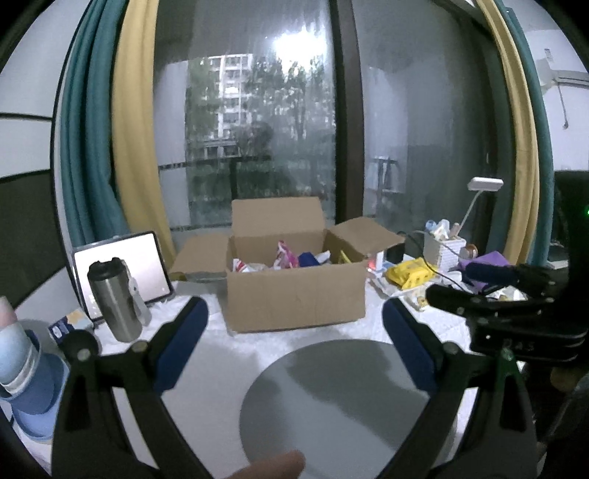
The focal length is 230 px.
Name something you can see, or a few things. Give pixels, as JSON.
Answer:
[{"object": "blue cup", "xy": [26, 372]}]

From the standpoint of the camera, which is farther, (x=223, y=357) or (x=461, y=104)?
(x=461, y=104)

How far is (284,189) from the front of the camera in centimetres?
69.1

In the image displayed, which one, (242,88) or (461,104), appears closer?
(242,88)

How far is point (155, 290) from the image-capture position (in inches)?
17.91

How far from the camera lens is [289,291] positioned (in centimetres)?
37.6

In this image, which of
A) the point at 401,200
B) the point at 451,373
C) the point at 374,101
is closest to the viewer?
the point at 451,373

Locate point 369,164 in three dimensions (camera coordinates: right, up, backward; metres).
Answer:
(0.246, 0.239, -0.677)

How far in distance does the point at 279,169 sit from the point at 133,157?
1.383ft

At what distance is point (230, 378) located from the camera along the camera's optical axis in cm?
29.2

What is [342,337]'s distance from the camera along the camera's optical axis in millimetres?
390

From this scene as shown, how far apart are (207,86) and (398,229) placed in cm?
82.1

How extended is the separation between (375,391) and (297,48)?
0.872 m

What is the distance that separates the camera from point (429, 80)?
23.57 inches

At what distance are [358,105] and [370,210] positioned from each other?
13.88 inches

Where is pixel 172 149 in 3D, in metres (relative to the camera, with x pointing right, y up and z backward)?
(-0.364, 0.266, -0.576)

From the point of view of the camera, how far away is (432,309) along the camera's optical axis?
43.1cm

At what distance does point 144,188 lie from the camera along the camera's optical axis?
1.431 ft
